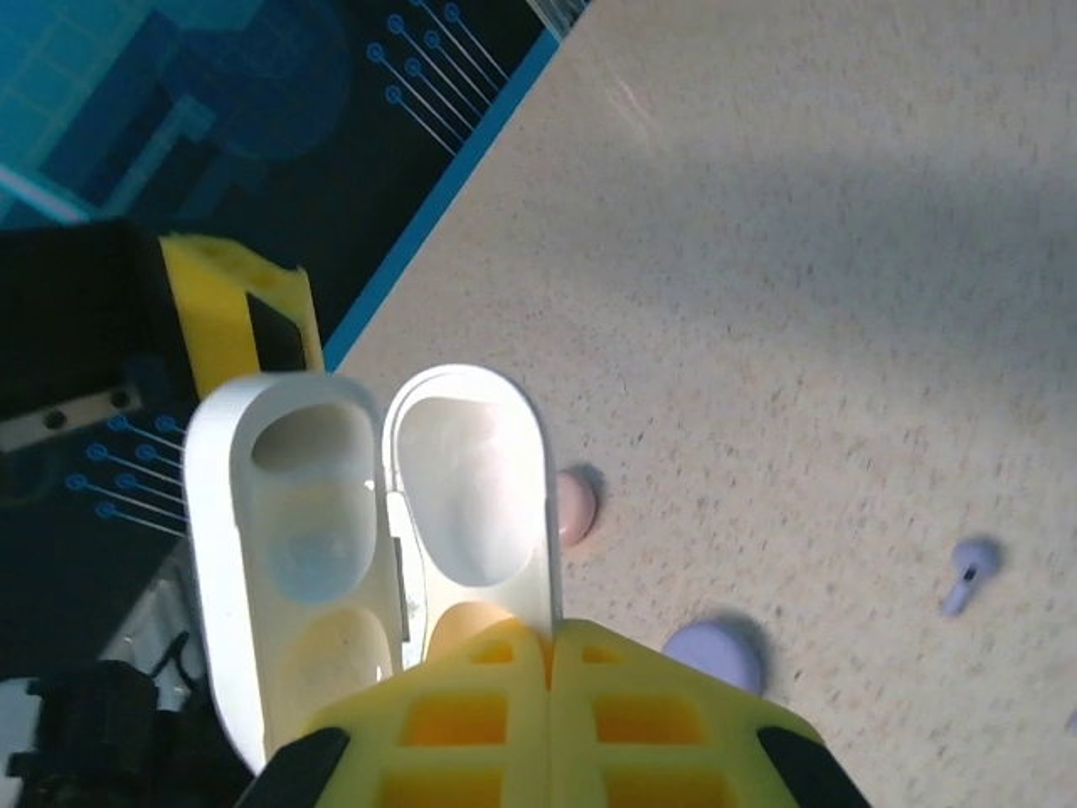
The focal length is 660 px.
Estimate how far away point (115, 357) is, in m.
0.193
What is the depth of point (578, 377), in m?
0.470
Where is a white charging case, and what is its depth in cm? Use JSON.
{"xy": [360, 547], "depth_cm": 8.6}
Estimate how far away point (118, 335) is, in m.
0.192
